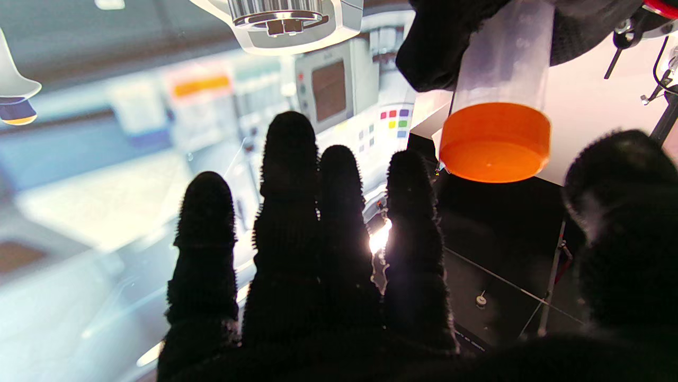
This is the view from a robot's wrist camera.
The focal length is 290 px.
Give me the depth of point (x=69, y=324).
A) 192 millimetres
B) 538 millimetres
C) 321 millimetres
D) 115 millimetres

B

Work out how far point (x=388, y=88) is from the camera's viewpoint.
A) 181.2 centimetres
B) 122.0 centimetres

B

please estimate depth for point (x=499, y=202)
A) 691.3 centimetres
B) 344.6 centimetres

B

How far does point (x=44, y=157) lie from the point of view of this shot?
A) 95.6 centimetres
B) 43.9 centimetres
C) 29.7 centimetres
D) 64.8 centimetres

B

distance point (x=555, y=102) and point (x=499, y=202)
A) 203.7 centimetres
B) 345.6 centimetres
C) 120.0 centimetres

C

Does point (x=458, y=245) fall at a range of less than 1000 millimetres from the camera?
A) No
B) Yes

A

